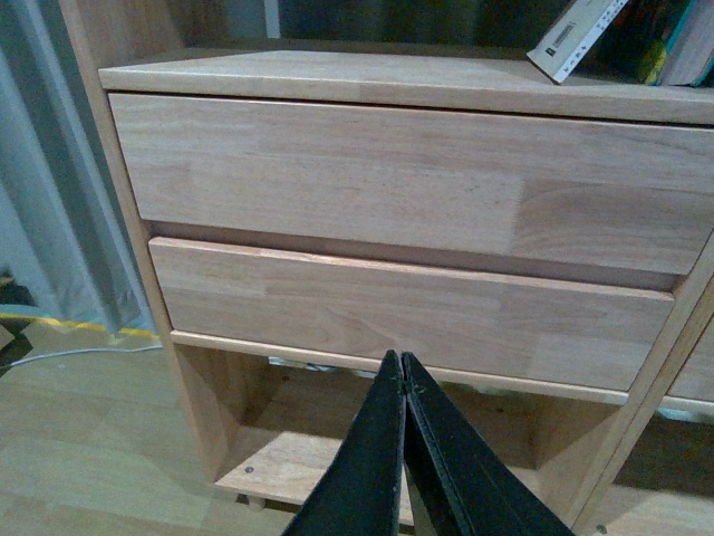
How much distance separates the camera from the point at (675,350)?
The point at (675,350) is at a depth of 44.6 centimeters.
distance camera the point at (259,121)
The point at (259,121) has a depth from the camera of 39.0 centimeters.
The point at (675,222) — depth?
The image puts the point at (675,222) at a depth of 37.6 centimeters.
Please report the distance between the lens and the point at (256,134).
The distance between the camera and the point at (256,134) comes out to 39.8 centimeters.
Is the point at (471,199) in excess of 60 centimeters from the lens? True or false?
false
